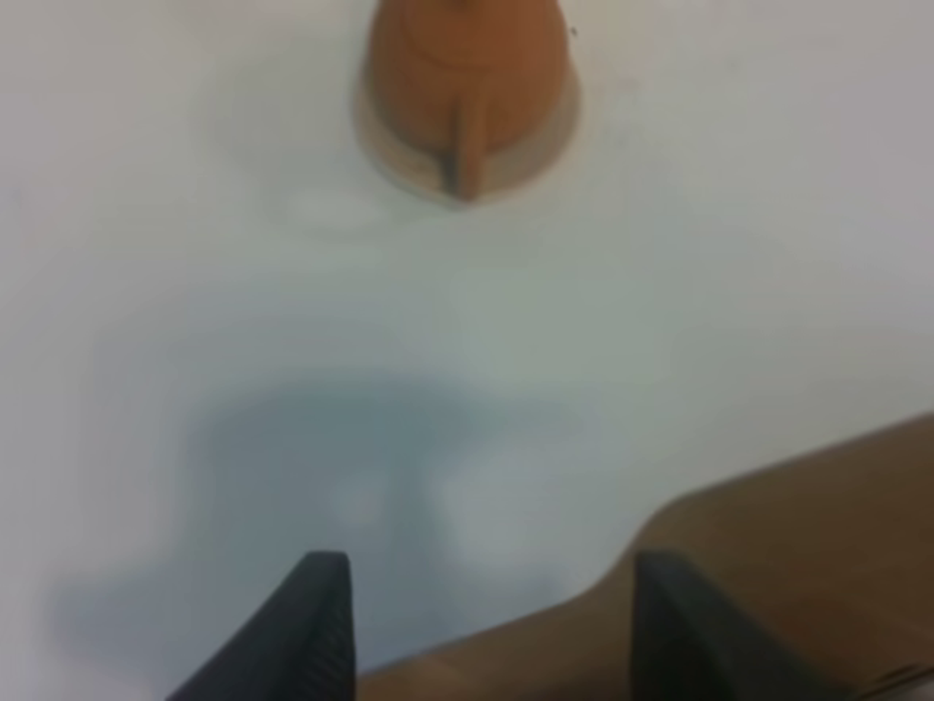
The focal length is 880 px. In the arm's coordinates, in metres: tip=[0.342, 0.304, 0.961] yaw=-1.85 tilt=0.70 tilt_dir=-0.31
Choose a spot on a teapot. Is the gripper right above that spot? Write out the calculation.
Teapot: pixel (464, 66)
Where the gripper would land: (467, 609)
Error right in the picture ≈ -0.001 m
Error up in the picture ≈ 0.205 m
Picture right, in the arm's axes = (cos(yaw), sin(yaw)) = (cos(-1.85), sin(-1.85)) = (-0.276, -0.961)
Picture up, in the arm's axes = (-sin(yaw), cos(yaw)) = (0.961, -0.276)
Move = error right · picture right + error up · picture up = -0.001 · (-0.276, -0.961) + 0.205 · (0.961, -0.276) = (0.197, -0.056) m
Goal = tip + move = (0.342, 0.304) + (0.197, -0.056) = (0.539, 0.248) m
Length of the move = √(0.197² + (-0.056)²) = 0.205 m
Lined up (within 0.02 m)? 0.205 ≥ 0.02, so no
